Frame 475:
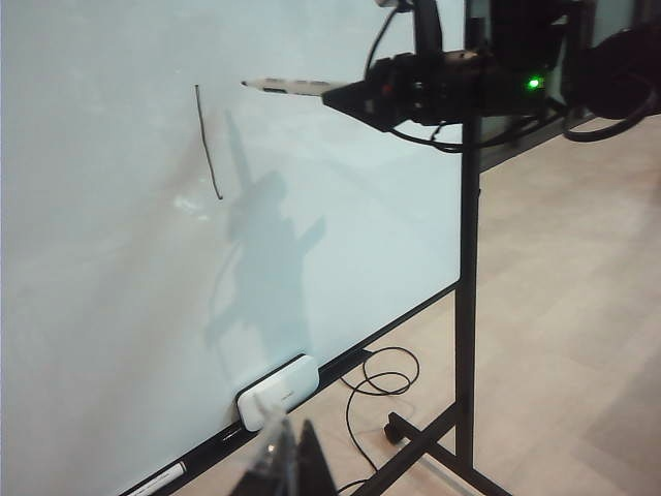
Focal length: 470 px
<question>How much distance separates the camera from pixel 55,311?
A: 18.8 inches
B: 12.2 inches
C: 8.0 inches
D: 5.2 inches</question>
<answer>A</answer>
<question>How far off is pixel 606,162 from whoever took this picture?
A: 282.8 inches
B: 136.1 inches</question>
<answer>B</answer>
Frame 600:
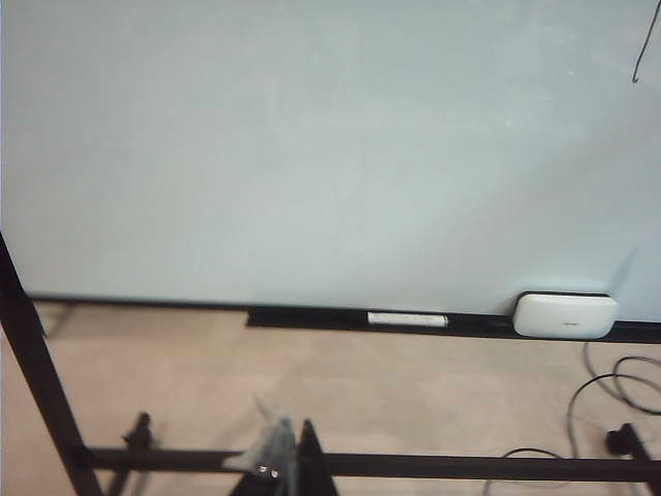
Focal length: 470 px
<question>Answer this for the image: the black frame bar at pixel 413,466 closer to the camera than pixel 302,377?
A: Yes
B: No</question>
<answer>A</answer>
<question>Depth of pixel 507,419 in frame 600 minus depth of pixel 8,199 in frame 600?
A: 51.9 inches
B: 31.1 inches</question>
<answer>B</answer>
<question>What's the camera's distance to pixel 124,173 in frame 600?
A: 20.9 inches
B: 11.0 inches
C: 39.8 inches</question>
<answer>A</answer>
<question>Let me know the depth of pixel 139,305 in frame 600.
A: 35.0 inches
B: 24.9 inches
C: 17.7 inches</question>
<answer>B</answer>
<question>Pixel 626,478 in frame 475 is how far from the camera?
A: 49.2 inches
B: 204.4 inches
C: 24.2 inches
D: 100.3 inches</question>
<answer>A</answer>
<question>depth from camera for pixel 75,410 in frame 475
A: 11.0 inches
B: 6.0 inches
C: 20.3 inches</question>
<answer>C</answer>
